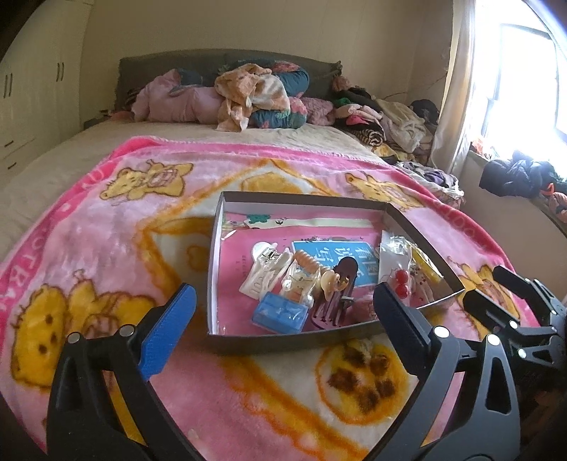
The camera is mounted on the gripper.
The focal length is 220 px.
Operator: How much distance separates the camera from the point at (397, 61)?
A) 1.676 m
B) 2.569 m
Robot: A)
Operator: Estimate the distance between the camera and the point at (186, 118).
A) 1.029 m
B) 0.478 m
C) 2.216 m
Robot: A)
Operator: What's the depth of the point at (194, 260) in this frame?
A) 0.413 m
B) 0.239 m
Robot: B)
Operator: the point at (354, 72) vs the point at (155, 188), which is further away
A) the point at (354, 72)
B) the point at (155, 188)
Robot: A)
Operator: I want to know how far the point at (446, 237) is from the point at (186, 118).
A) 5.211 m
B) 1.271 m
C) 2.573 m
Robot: B)
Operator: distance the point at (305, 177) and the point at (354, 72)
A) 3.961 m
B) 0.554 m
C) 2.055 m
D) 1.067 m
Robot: C)
